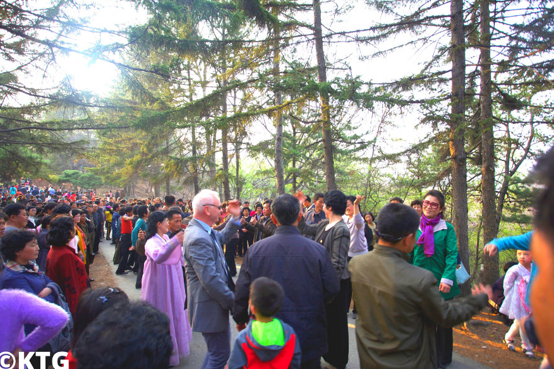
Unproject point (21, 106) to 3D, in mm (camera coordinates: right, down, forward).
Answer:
(-11447, -3489, 13417)

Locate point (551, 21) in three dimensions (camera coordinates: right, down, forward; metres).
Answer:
(4.29, -2.55, 4.69)

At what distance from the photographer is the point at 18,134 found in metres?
15.2

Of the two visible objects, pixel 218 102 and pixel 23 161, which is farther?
pixel 23 161

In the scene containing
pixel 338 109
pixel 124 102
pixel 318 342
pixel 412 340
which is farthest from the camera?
pixel 124 102

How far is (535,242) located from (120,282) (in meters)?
9.62

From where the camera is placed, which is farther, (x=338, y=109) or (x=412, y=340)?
(x=338, y=109)

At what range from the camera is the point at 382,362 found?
221 centimetres

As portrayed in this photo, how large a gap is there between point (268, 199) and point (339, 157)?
6609mm

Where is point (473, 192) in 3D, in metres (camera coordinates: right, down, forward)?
(9.16, 0.37, 13.93)

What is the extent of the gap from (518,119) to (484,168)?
2.83 meters

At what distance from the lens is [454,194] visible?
22.6 ft

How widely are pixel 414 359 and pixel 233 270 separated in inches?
288

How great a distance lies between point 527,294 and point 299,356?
129 inches

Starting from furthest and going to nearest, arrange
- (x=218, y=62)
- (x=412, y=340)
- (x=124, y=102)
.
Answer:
1. (x=124, y=102)
2. (x=218, y=62)
3. (x=412, y=340)

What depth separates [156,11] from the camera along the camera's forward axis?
23.9ft

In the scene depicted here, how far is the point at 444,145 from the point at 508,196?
10.2ft

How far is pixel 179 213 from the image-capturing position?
4.85m

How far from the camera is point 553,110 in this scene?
25.2 feet

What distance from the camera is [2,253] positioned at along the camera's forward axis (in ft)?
10.1

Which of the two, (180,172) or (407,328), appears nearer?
(407,328)

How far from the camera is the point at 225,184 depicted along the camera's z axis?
17.1 metres

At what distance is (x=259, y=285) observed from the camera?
2.43 meters
